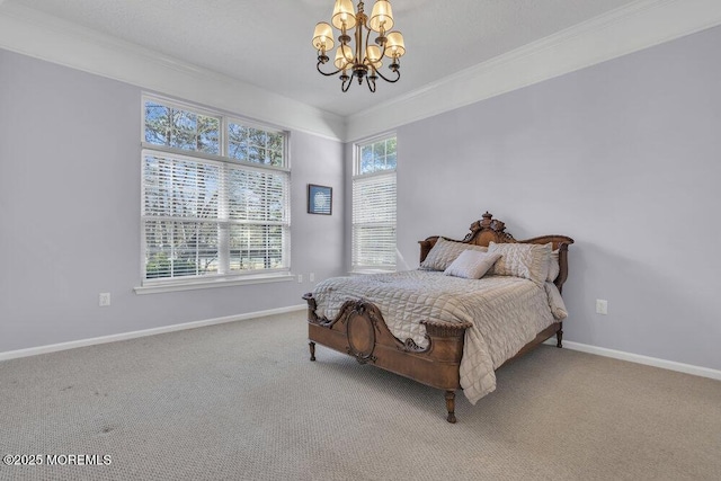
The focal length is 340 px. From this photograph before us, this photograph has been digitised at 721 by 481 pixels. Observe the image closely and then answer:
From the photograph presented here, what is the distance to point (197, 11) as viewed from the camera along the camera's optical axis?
2.83m

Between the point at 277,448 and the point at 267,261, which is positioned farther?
the point at 267,261

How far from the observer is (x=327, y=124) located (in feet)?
16.8

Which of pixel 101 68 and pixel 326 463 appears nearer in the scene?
pixel 326 463

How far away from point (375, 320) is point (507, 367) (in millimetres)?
1215

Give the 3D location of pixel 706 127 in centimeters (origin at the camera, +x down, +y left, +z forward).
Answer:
(-85, -261, 255)

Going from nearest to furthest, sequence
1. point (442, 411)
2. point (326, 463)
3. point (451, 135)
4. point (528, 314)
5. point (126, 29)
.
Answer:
point (326, 463), point (442, 411), point (528, 314), point (126, 29), point (451, 135)

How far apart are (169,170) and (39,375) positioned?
2144mm

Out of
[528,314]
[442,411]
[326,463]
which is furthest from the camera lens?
[528,314]

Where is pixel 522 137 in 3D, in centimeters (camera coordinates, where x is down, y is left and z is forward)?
(-107, -168, 352)

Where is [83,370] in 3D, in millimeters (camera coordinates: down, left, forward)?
(992, 2117, 2592)

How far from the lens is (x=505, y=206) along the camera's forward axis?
364 centimetres

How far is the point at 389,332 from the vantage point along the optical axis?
2.24 m

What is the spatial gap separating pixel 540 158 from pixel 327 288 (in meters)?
2.48

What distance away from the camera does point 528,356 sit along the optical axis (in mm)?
2965

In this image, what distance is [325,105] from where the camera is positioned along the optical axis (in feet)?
16.0

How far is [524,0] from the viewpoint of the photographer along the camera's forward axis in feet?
8.86

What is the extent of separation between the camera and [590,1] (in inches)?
108

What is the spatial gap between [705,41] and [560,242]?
180cm

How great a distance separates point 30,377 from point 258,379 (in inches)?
63.9

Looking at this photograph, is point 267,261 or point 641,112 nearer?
point 641,112

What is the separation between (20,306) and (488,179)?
4562 millimetres

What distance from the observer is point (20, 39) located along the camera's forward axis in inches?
112
